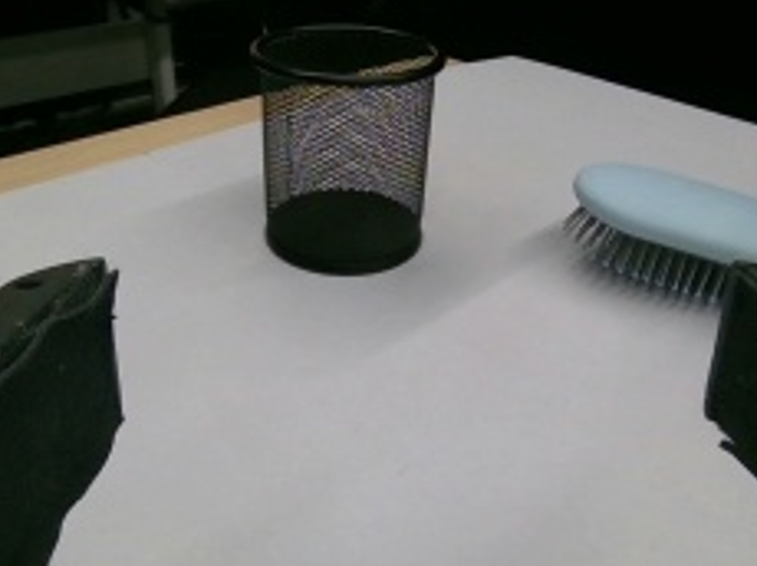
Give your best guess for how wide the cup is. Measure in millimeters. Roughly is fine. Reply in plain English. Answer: My estimate is 75 millimetres.
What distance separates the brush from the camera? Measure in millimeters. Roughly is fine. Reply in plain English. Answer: Approximately 328 millimetres.
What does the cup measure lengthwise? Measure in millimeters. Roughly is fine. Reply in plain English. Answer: About 125 millimetres.
